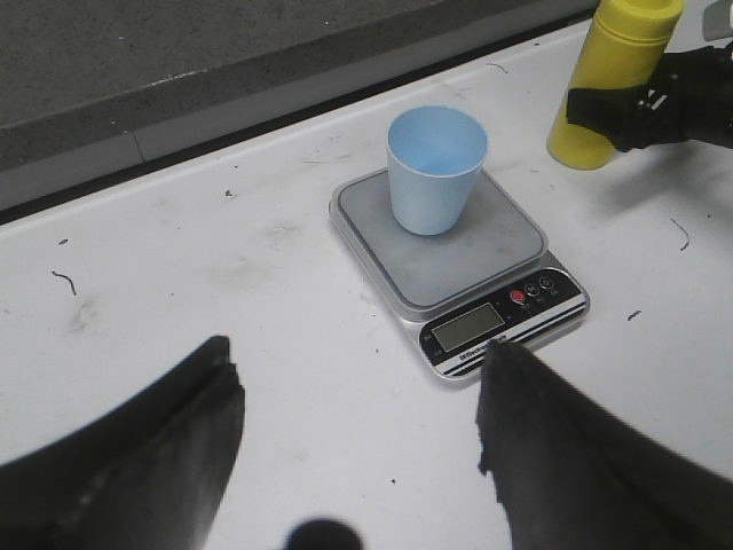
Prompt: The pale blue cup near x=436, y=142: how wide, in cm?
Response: Somewhere near 6.5 cm.

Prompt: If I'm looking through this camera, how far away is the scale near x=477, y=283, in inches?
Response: Estimated at 17.1 in.

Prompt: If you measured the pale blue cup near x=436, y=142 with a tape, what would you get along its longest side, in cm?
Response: I'd put the pale blue cup near x=436, y=142 at 9.8 cm.

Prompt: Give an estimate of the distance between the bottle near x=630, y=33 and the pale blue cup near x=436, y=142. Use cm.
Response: The distance is about 17.4 cm.

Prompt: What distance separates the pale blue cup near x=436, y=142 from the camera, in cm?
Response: Depth: 44.0 cm.

